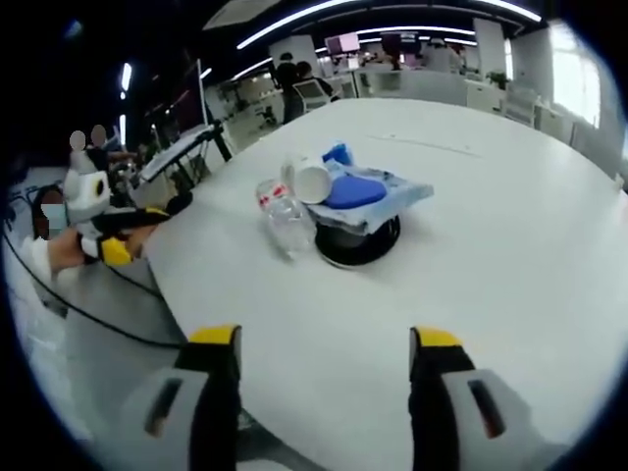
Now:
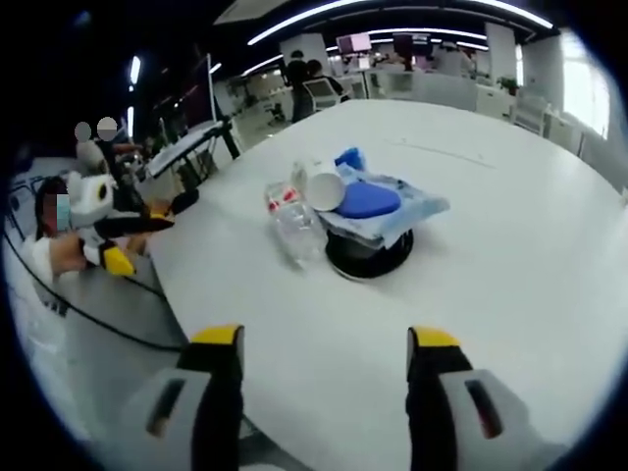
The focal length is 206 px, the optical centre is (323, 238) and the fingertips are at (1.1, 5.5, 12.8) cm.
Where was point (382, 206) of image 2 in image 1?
[368, 196]
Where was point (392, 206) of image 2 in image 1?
[377, 195]
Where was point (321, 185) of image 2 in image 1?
[309, 180]
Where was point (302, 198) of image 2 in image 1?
[291, 193]
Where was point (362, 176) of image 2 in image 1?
[350, 170]
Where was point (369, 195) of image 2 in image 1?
[356, 187]
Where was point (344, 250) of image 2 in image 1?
[333, 240]
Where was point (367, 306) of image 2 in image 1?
[356, 293]
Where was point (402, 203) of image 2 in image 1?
[388, 192]
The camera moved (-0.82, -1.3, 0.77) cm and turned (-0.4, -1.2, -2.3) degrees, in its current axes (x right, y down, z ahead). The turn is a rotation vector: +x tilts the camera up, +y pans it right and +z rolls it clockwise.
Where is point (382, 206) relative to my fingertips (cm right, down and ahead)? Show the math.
Same point in image 1: (368, 196)
Lens distortion: small
Corrected for the turn = (368, 196) rotated by (0.4, 1.2, 2.3) degrees = (374, 196)
Shift in y = 196 - 206 = -10 px
Pixels from centre = 196 - 238 = -42 px
Depth = (focal length × move down - pixels from centre × move ahead) / shift = (206 × (-1.3) - (-42) × 0.77) / (-10) = (-267.8 - (-32.34)) / (-10) = -235.46 / (-10) = 23.5 cm
Right of the camera ≈ 7.0 cm
Down from the camera ≈ -3.8 cm
From the fingertips = (right, down, depth) - fingertips = (7.0, -3.8, 23.5) - (1.1, 5.5, 12.8) = (5.9, -9.3, 10.7) cm
If I closed now, would that point be between the fingertips? no
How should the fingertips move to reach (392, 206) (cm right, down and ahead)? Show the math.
Same point in image 1: (377, 195)
Lens distortion: small
Corrected for the turn = (377, 195) rotated by (0.4, 1.2, 2.3) degrees = (383, 196)
Shift in y = 196 - 206 = -10 px
Pixels from centre = 196 - 238 = -42 px
Depth = (focal length × move down - pixels from centre × move ahead) / shift = (206 × (-1.3) - (-42) × 0.77) / (-10) = (-267.8 - (-32.34)) / (-10) = -235.46 / (-10) = 23.5 cm
Right of the camera ≈ 8.3 cm
Down from the camera ≈ -3.8 cm
From the fingertips = (right, down, depth) - fingertips = (8.3, -3.8, 23.5) - (1.1, 5.5, 12.8) = (7.2, -9.3, 10.7) cm
If I closed now, would that point be between the fingertips? no
